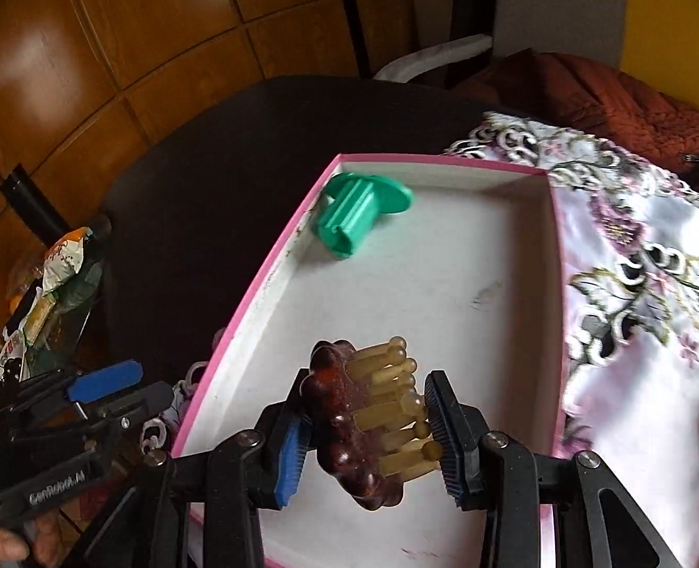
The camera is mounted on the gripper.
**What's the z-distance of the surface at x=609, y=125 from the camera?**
0.337 m

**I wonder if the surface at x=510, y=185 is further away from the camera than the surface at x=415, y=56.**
No

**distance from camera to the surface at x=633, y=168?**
0.221 m

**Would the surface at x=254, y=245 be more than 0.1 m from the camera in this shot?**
Yes

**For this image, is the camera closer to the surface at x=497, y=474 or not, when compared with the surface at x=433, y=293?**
Yes

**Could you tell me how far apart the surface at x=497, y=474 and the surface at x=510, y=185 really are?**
0.235 m

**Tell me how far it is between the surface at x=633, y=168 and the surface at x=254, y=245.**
0.397 m

